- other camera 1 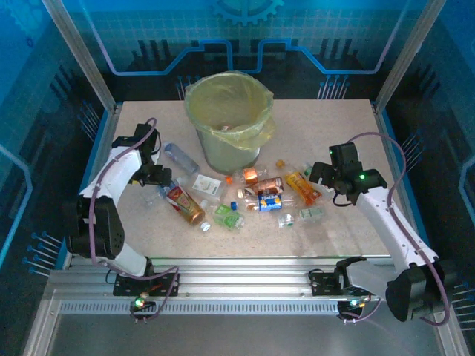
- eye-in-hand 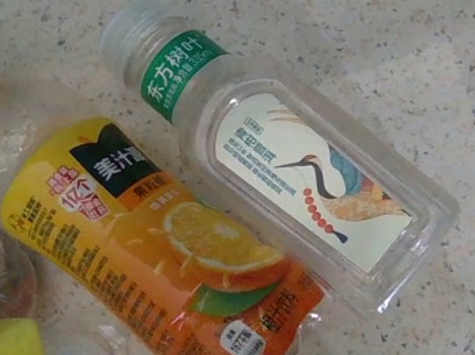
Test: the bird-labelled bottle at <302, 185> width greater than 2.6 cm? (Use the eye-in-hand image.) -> yes
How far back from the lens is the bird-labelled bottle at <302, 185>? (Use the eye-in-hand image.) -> approximately 19.3 cm
